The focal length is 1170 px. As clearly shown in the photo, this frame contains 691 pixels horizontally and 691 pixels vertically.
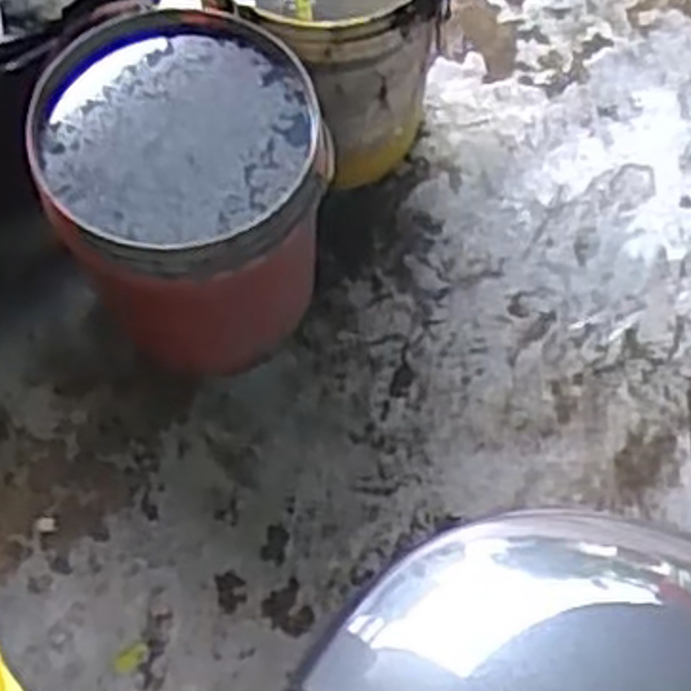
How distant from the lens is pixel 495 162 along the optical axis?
1712 mm

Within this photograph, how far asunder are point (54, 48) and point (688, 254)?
0.89 m

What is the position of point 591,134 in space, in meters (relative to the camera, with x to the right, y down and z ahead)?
(0.368, -0.316, 1.730)

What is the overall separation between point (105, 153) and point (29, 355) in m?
0.41

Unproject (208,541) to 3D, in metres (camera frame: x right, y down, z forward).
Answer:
(-0.166, 0.240, 1.459)

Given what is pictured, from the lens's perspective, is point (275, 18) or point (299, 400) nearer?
point (275, 18)

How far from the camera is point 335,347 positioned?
61.82 inches

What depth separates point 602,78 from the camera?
5.871ft

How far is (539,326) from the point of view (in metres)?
1.59

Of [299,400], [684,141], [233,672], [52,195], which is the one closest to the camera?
[52,195]

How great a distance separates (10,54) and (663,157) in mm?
928

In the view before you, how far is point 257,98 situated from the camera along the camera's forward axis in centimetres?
133.0

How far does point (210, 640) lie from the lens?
141.7 cm

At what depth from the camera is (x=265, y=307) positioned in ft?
4.59

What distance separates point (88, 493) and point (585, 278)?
719mm

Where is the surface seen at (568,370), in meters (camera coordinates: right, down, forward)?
(0.303, 0.034, 1.579)

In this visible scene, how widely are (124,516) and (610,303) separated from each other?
0.70m

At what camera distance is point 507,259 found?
163.1cm

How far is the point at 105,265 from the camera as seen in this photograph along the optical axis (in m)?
1.28

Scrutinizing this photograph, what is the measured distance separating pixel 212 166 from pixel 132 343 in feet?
1.23

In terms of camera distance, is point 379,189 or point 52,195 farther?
point 379,189

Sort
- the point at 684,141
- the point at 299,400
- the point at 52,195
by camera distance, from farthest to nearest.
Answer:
the point at 684,141, the point at 299,400, the point at 52,195

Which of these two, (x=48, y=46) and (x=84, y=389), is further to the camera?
(x=84, y=389)
